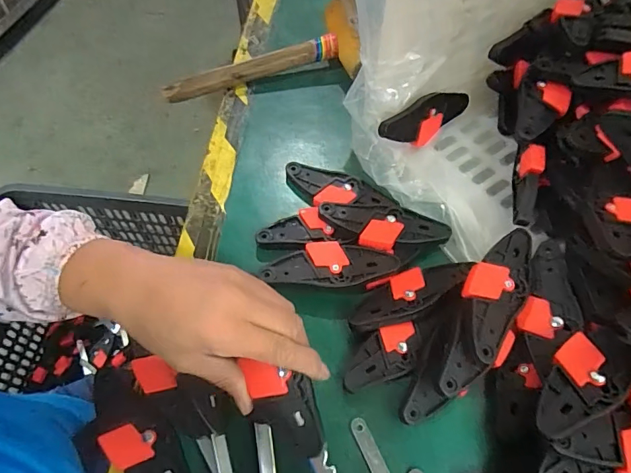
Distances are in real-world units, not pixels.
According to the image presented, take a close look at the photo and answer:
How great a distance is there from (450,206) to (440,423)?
19.9 cm

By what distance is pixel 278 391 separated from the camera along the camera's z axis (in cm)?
29.7

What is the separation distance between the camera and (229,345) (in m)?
0.273

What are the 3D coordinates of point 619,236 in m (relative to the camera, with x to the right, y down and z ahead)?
(0.230, 0.000, 0.325)

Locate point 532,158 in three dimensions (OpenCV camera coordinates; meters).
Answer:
(0.204, -0.073, 0.406)

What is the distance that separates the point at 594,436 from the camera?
292 millimetres

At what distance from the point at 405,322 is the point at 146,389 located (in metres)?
0.221

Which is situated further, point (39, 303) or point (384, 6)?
point (384, 6)

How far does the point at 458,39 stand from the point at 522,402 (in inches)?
13.27

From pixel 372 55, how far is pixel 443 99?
10.7cm

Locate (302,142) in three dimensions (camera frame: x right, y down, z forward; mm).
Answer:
(-15, -110, 503)

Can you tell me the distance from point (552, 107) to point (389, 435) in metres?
0.341

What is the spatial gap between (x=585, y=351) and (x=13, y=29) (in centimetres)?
216.3

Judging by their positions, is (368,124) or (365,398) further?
(368,124)

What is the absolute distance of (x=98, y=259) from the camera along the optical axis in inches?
11.37

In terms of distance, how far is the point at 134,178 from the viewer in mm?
1389

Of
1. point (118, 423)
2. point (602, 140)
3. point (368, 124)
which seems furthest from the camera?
point (368, 124)

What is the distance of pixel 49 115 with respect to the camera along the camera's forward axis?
1605 mm

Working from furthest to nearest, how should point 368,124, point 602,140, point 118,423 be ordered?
1. point 368,124
2. point 602,140
3. point 118,423

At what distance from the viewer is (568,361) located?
309 millimetres

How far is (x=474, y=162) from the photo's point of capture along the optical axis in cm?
46.0

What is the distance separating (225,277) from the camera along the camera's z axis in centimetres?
29.3

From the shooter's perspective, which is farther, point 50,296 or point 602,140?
point 602,140
